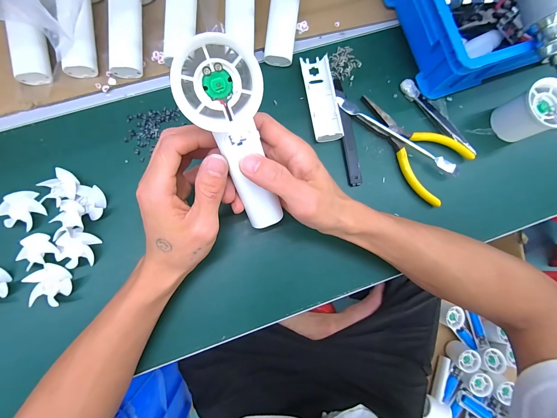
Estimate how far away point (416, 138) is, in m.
0.31
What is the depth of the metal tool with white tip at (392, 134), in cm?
31.5
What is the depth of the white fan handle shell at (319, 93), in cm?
31.2
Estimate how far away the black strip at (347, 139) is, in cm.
31.3
